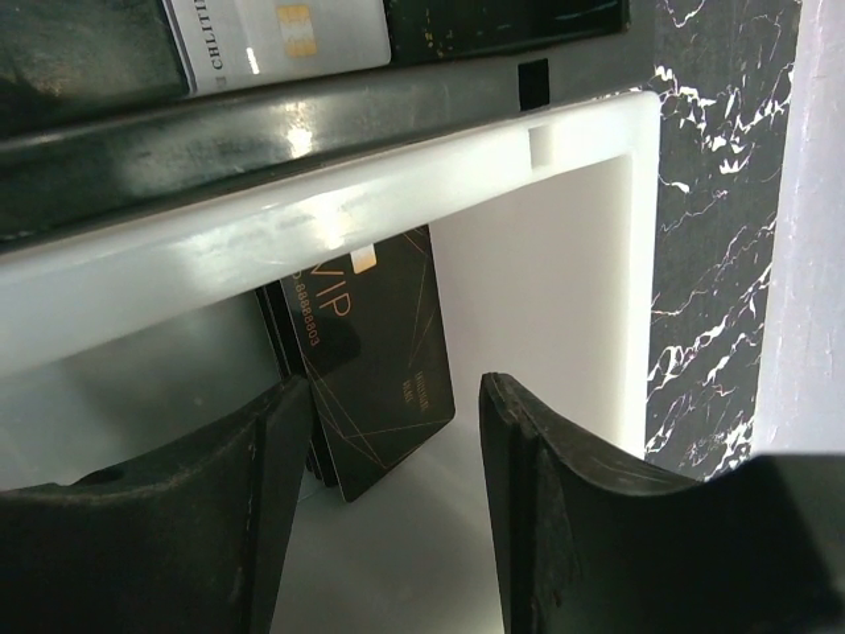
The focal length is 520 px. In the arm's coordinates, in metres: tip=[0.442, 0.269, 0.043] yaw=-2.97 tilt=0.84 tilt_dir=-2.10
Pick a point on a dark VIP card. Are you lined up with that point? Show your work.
Dark VIP card: pixel (367, 326)
Going straight down, the gripper lands at: (371, 367)
Gap right in the image ≈ -0.002 m
Gap up in the image ≈ 0.013 m
Image right, in the arm's axes = (cos(yaw), sin(yaw)) = (cos(-2.97), sin(-2.97)) = (-0.985, -0.171)
Image up, in the arm's axes = (-sin(yaw), cos(yaw)) = (0.171, -0.985)
Move = gap right · image right + gap up · image up = -0.002 · (-0.985, -0.171) + 0.013 · (0.171, -0.985) = (0.004, -0.012) m
New position = tip + move = (0.442, 0.269) + (0.004, -0.012) = (0.446, 0.257) m
Distance to move = √(0.004² + (-0.012)²) = 0.013 m
Lined up (within 0.02 m)? 0.013 < 0.02, so yes
